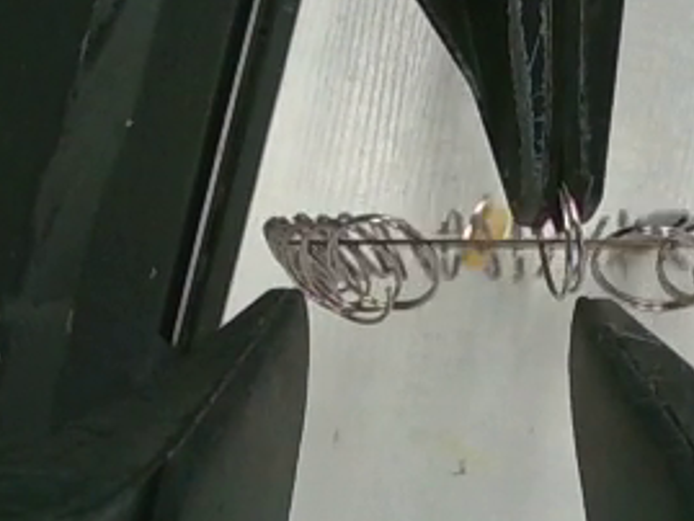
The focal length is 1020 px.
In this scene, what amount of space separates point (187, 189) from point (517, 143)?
0.921 feet

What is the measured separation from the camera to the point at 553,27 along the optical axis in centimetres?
15.2

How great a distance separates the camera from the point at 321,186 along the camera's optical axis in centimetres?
41.1

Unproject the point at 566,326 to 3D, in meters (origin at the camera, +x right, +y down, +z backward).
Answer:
(0.084, 0.025, -0.384)

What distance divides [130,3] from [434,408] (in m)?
0.211

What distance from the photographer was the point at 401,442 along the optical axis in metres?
0.397

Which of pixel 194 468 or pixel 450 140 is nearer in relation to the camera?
pixel 194 468

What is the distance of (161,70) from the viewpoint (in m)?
0.430

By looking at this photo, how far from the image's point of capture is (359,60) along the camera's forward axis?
1.344 ft

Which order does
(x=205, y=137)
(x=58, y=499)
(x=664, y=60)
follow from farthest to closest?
1. (x=205, y=137)
2. (x=664, y=60)
3. (x=58, y=499)

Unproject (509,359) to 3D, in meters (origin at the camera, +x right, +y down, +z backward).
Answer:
(0.063, 0.038, -0.389)

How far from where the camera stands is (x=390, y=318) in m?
0.401

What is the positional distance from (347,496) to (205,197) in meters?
0.133

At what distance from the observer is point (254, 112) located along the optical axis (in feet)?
1.381

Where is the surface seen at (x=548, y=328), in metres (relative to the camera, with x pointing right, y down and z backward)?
(0.077, 0.026, -0.386)

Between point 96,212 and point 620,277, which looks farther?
point 96,212

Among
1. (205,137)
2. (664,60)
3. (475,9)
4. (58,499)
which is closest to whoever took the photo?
(58,499)

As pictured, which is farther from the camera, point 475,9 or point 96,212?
point 96,212

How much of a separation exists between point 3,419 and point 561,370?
0.749 ft

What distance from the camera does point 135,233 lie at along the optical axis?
1.408ft

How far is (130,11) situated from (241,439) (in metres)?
0.359

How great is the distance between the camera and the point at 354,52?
1.346 feet

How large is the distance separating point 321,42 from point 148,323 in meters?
0.134
